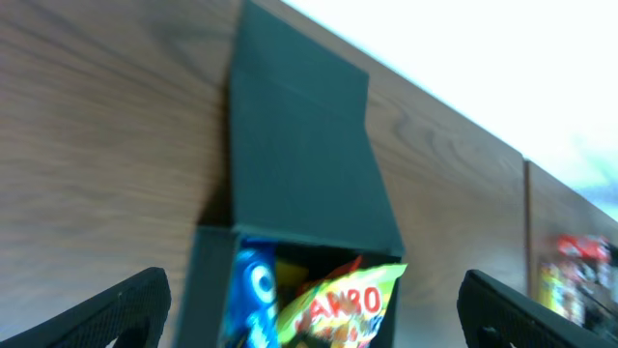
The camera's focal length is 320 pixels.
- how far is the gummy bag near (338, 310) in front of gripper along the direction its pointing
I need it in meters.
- 0.117 meters
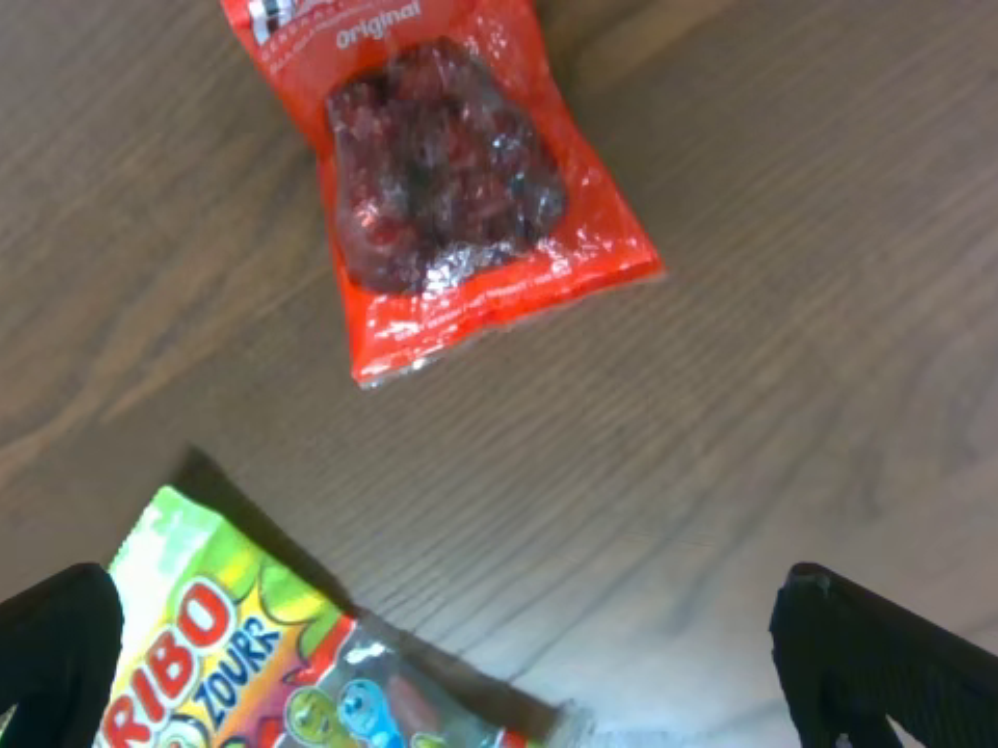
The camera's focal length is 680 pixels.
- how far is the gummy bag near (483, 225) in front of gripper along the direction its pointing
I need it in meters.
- 0.151 meters
